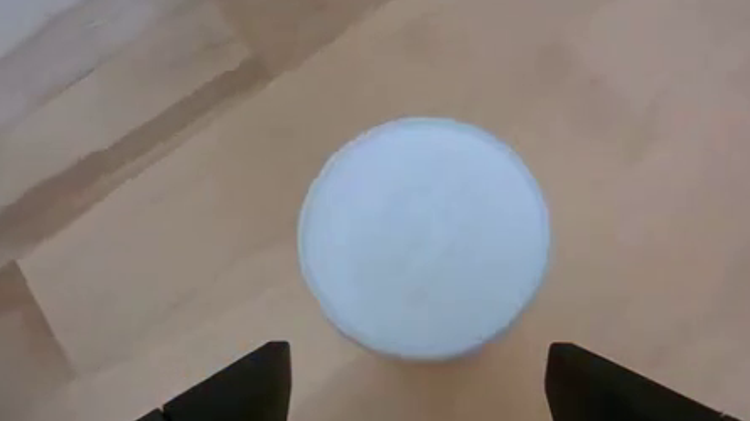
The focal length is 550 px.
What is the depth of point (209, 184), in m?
0.180
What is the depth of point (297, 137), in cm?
18.1
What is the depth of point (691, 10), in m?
0.180
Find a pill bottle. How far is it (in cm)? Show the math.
Pixel: (423, 238)
Endpoints: (299, 239), (550, 239)
Size in pixels = 550 - 299 = 251 px
Real size ≈ 4.9 cm
Distance = focal length * real size / size in pixels = 550 * 4.9 / 251 = 10.7 cm
